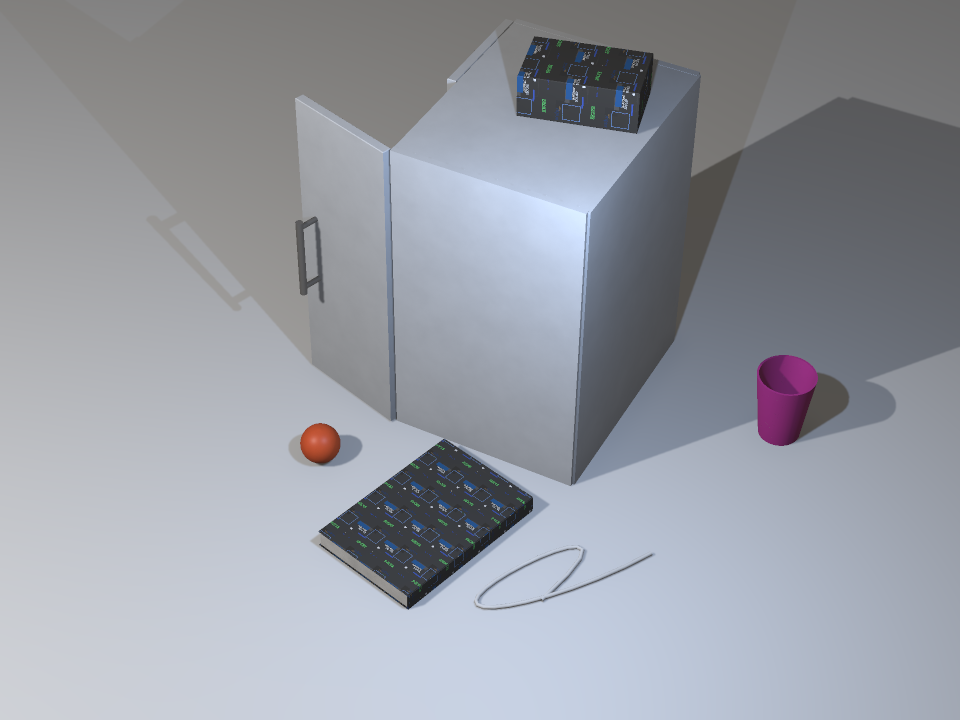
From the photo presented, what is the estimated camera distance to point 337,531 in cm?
262.8

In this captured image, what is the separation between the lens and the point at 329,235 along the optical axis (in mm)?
2700

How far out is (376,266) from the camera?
264.9 centimetres

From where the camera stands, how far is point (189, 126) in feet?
11.050

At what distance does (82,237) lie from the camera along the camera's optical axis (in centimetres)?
313.7

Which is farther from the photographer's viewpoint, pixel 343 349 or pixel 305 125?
pixel 343 349

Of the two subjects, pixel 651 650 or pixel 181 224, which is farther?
pixel 181 224

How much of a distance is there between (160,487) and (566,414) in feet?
1.889

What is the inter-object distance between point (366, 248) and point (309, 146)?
15.6 centimetres

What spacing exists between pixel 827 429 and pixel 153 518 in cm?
96.5

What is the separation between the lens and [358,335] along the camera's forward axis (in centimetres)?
277.3

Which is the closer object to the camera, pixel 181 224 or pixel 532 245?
pixel 532 245

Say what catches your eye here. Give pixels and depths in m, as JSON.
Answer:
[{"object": "cup", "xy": [783, 397], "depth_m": 2.718}]

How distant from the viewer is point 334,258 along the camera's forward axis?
8.922 ft

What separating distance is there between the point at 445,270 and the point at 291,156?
0.796m

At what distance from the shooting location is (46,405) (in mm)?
2845

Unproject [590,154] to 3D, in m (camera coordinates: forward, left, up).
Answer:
(2.507, -0.141, 0.263)

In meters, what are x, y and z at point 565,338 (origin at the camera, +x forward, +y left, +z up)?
(2.562, -0.112, 0.028)
